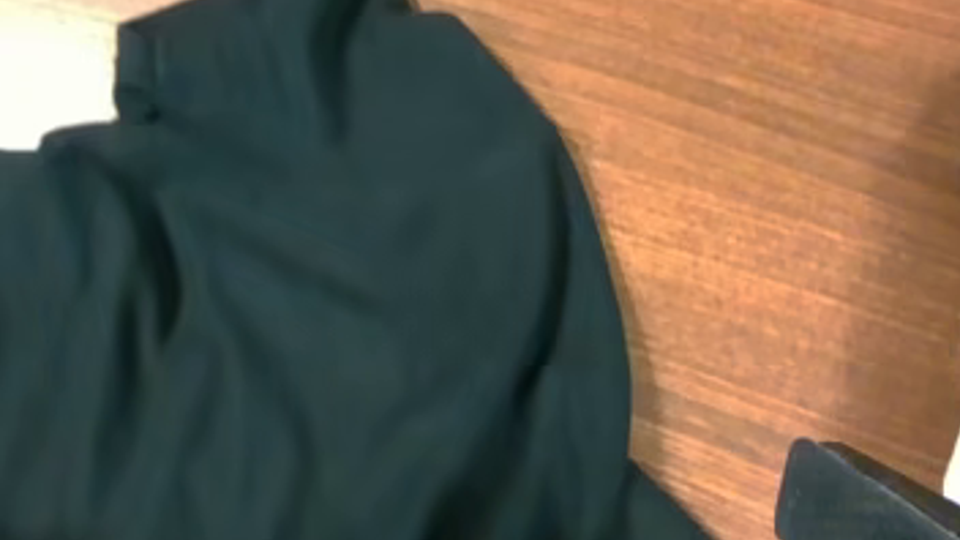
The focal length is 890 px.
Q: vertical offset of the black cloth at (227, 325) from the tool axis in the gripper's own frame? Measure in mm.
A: 144 millimetres down
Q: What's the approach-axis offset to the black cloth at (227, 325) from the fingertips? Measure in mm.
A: 229 millimetres
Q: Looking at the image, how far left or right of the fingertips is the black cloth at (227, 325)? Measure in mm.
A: 61 millimetres to the left
